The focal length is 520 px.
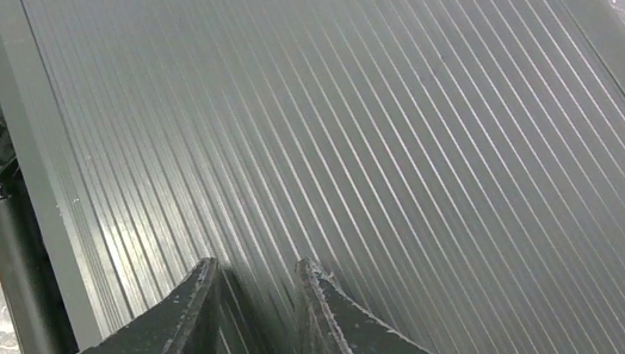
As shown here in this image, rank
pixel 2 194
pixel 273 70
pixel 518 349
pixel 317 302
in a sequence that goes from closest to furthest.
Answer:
pixel 317 302 → pixel 518 349 → pixel 273 70 → pixel 2 194

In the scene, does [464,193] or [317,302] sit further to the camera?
[464,193]

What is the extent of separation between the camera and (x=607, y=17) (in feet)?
0.59

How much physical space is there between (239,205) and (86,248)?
48 millimetres

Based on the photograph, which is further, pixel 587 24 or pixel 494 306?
pixel 587 24

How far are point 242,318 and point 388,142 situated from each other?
69 mm

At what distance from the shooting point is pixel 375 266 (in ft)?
0.49

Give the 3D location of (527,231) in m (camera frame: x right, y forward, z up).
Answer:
(0.062, 0.156, -0.016)

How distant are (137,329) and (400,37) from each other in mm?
128

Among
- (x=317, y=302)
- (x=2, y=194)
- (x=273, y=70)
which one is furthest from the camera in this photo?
(x=2, y=194)

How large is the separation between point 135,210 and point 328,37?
0.08 metres

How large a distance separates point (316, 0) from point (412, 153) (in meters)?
0.06

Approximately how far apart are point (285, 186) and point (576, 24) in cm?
10.9

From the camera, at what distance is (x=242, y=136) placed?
0.528 ft

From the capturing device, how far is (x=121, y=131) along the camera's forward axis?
16.0 cm

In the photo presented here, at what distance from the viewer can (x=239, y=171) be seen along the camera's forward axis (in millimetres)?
157

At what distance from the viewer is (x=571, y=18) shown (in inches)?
7.04

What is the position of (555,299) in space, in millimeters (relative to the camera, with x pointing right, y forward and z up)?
(68, 151, -35)

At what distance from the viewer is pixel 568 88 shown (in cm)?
17.1

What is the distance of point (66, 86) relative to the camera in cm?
16.4

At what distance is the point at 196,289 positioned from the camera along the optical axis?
111mm

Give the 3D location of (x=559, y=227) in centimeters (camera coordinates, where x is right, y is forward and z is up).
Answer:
(7.2, 15.7, -1.5)
